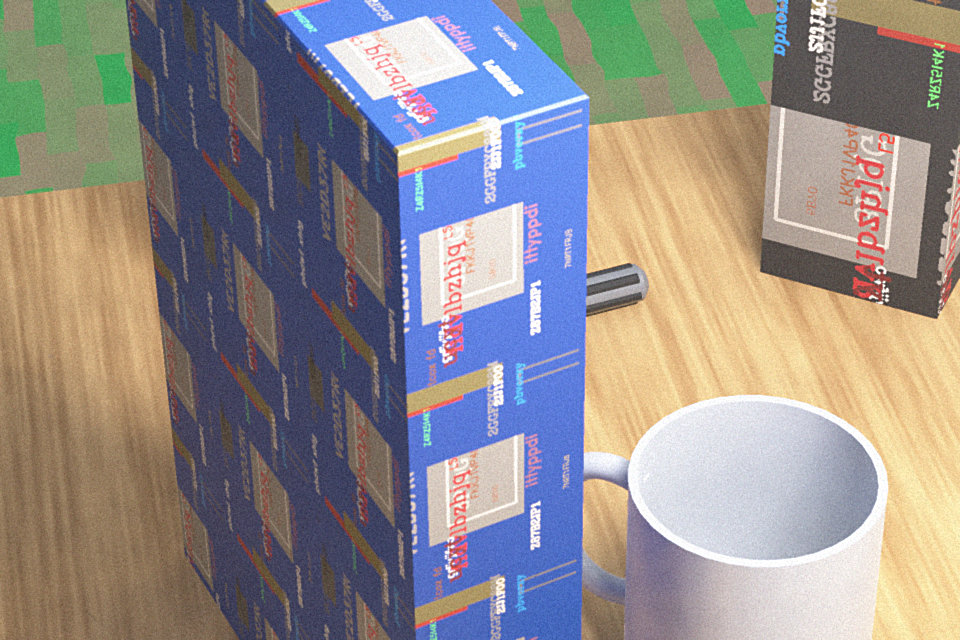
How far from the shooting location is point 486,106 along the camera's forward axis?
0.750m

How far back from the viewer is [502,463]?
0.819 metres

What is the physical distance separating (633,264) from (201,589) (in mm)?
253

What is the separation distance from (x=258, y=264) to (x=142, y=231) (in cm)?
38.1

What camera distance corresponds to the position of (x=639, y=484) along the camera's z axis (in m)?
0.977

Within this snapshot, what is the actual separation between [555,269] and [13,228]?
0.520m

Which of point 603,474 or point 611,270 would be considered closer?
point 603,474

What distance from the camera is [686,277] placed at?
47.79 inches

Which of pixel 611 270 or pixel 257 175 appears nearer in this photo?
pixel 257 175

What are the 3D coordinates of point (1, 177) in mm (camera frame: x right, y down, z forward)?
(-408, -121, 2347)

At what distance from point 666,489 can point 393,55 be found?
0.932 ft

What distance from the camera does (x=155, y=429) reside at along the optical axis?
3.730 ft

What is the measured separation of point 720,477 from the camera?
1.013m

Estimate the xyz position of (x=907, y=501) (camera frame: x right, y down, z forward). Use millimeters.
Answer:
(170, 72, 1096)

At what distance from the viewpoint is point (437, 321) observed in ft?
2.539

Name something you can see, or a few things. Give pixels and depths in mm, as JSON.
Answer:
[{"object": "mug", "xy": [749, 510], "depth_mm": 1025}]

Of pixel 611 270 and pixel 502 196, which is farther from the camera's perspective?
pixel 611 270

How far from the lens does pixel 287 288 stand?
0.855 m
